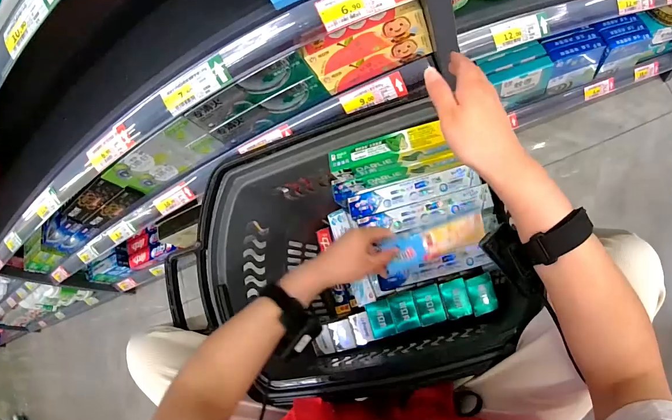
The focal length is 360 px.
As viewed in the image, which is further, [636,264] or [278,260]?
[278,260]

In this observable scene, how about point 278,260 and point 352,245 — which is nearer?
point 352,245

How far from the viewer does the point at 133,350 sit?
44.6 centimetres

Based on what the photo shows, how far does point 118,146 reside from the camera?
42.1 cm

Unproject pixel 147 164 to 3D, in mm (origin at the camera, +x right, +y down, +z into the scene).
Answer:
(-319, -72, 534)

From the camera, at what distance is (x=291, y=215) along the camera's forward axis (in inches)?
28.73

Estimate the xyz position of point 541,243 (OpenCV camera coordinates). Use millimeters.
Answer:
(155, 27, 239)

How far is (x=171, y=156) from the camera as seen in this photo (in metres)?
0.544

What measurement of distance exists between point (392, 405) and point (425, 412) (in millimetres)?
54

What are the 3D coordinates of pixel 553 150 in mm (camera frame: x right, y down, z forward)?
(525, -145, 741)

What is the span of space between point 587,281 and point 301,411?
35.6cm

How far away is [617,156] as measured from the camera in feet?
2.243

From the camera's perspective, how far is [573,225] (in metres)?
0.226

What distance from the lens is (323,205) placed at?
0.788 meters

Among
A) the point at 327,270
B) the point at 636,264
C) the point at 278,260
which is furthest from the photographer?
the point at 278,260

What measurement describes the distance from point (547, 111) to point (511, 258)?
23.06 inches

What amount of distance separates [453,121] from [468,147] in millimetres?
26

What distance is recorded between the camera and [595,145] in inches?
27.84

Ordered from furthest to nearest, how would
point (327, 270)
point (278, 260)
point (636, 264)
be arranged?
point (278, 260) → point (327, 270) → point (636, 264)

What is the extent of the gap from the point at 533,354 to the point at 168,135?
21.81 inches

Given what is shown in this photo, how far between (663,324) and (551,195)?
2.818ft

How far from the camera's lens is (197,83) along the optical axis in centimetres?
37.9
